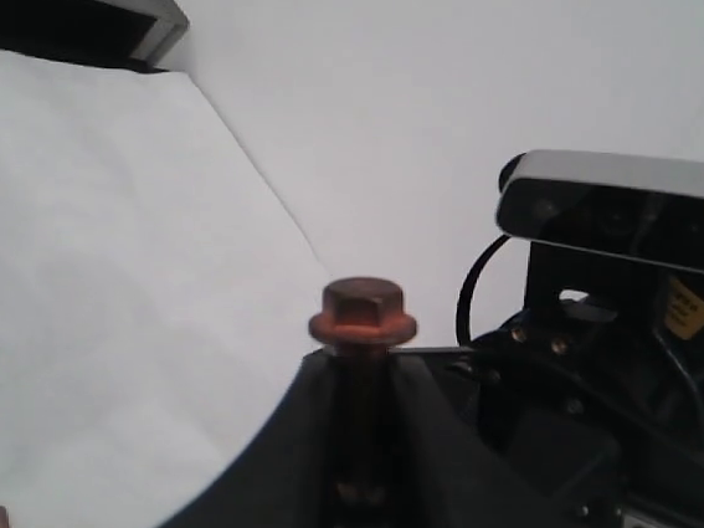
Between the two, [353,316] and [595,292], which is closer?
[353,316]

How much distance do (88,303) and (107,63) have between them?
374 millimetres

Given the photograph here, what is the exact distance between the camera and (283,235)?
82.0 centimetres

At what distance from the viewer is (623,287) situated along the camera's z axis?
7.41 inches

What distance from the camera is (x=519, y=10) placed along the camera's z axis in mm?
678

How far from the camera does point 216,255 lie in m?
0.671

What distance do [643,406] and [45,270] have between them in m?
0.444

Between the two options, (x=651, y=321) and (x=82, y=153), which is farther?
(x=82, y=153)

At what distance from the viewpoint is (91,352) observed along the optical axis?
471 millimetres

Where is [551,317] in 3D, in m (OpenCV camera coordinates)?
(0.066, 0.018, 0.205)

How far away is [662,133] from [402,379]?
65.8cm

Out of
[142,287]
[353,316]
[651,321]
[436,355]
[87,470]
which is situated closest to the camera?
[353,316]

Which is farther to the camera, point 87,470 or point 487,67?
point 487,67

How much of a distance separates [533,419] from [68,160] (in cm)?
52.3

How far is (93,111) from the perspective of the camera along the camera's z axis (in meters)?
0.649

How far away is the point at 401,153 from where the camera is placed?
0.766m

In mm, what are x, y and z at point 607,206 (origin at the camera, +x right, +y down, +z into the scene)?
(73, -16, 176)

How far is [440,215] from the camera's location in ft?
2.515

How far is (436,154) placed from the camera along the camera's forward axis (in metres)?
0.751

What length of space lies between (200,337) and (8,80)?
29.9 centimetres

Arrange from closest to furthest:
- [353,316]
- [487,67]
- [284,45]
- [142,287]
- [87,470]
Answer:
[353,316], [87,470], [142,287], [487,67], [284,45]

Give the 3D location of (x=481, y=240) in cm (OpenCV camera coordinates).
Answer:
(15.9, -2.9, 75.4)

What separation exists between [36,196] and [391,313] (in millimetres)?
493
